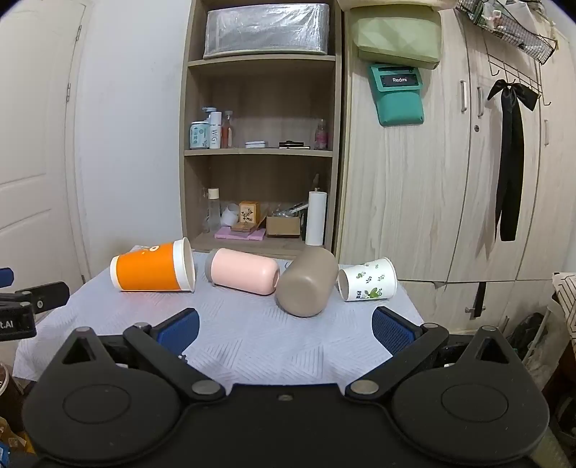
If a vertical line is drawn on the image halfway between the orange paper cup located at (165,267) and the white leaf-print paper cup located at (373,280), is the white leaf-print paper cup located at (373,280) to its right or left? Return JSON.
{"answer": "right"}

If the white leaf-print paper cup located at (373,280) and the pink cup located at (238,270) got mixed up and traded places, where would the pink cup located at (238,270) sit relative to the white leaf-print paper cup located at (373,280) afterward, right or left? Return JSON.
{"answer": "right"}

